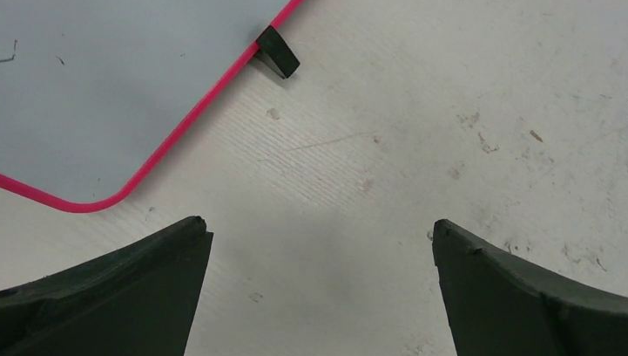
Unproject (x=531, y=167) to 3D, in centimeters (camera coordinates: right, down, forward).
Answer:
(16.1, -0.8, 27.0)

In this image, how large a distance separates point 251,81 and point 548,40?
22.3 centimetres

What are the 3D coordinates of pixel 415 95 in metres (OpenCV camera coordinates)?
(0.071, -0.058, 0.262)

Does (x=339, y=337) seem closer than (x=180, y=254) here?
No

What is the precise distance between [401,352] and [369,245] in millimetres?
78

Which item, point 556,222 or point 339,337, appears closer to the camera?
point 339,337

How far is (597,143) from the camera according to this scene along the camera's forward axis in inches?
10.92

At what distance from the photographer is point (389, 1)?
0.26 meters

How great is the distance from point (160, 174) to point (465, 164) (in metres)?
0.21

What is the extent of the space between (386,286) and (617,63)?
251 millimetres

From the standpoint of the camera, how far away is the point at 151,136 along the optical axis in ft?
0.69

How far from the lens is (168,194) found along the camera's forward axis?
242mm

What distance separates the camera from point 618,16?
284 millimetres

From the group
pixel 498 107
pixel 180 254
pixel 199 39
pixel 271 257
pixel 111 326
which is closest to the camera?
pixel 111 326

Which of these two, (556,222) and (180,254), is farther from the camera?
(556,222)

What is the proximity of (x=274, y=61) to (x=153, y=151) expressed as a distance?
3.40 inches

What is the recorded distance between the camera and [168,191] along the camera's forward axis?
0.793 ft

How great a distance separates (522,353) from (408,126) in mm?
200

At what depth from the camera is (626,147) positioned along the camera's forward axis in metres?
0.28

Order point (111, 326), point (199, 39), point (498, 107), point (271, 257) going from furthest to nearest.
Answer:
point (498, 107) → point (271, 257) → point (199, 39) → point (111, 326)

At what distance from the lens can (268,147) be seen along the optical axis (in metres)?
0.25

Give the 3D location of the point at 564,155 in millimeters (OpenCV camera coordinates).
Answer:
(189, -17, 274)

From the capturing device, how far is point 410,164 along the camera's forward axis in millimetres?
260
